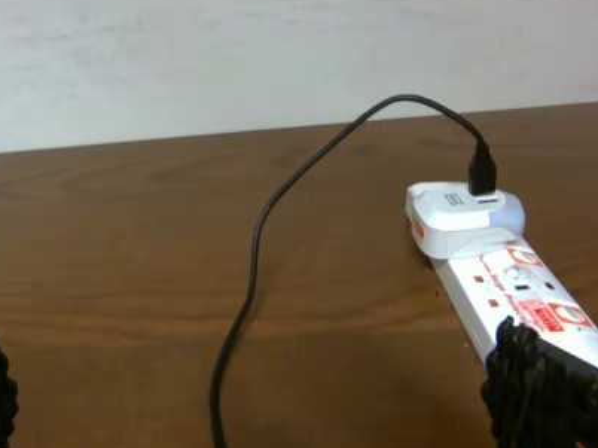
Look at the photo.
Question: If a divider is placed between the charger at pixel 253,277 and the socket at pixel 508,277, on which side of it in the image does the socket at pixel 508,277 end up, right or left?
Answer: Right.

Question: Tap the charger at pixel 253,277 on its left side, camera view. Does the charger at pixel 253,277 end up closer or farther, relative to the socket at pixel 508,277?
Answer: Closer.

